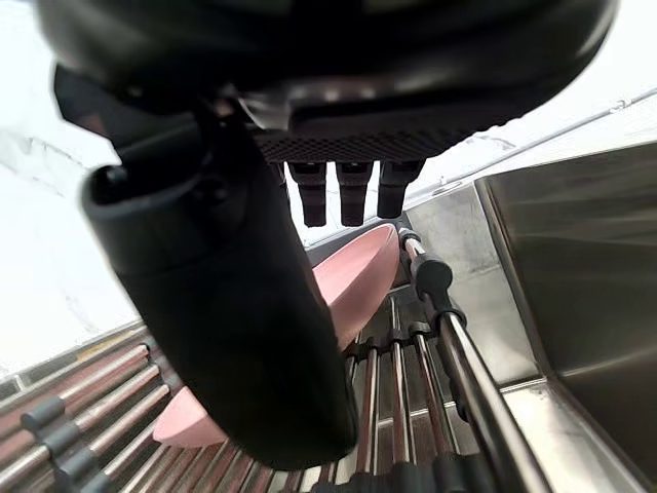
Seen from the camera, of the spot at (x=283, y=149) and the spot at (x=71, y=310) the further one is the spot at (x=71, y=310).
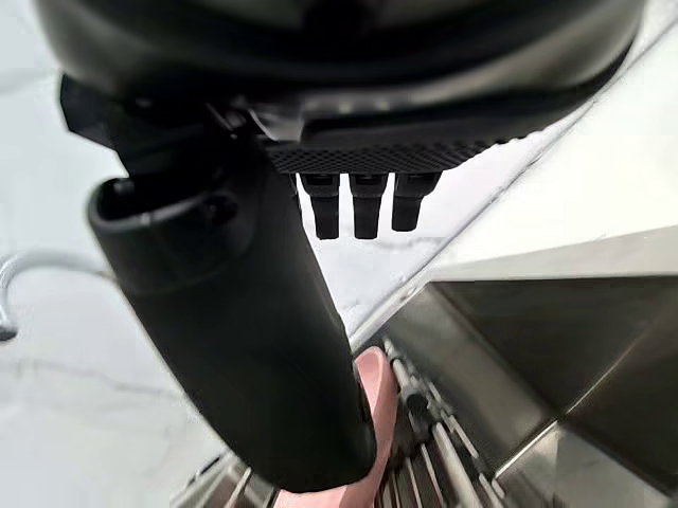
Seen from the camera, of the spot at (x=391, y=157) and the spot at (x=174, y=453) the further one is the spot at (x=174, y=453).
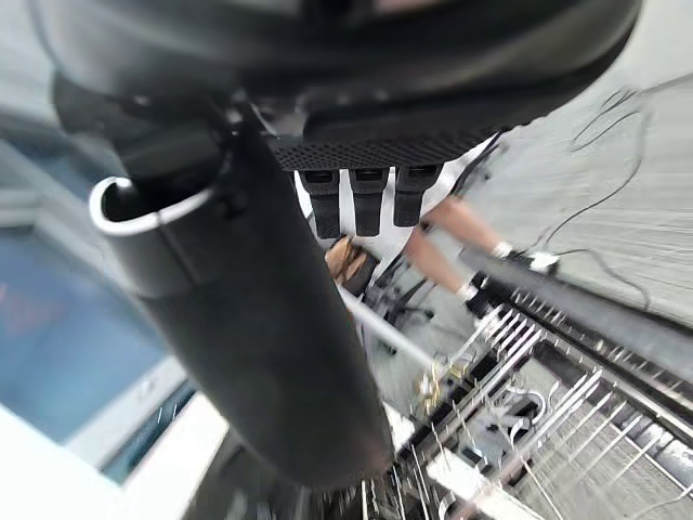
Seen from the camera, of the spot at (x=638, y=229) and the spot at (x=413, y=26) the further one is the spot at (x=638, y=229).
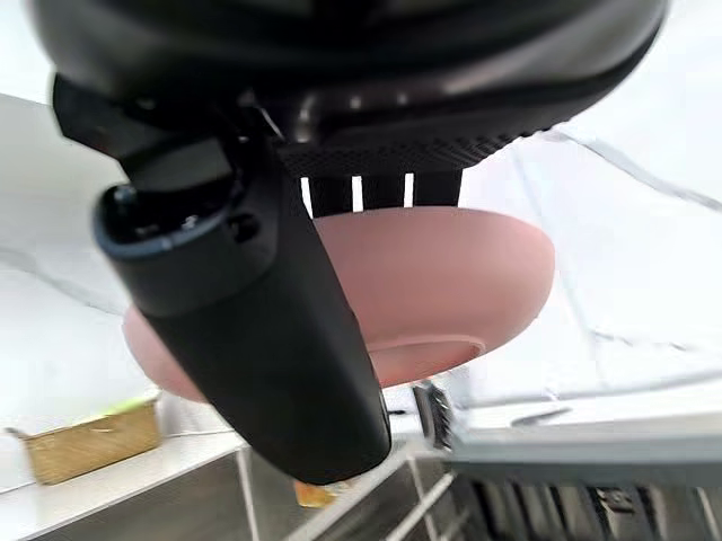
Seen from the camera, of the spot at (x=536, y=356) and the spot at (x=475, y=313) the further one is the spot at (x=536, y=356).
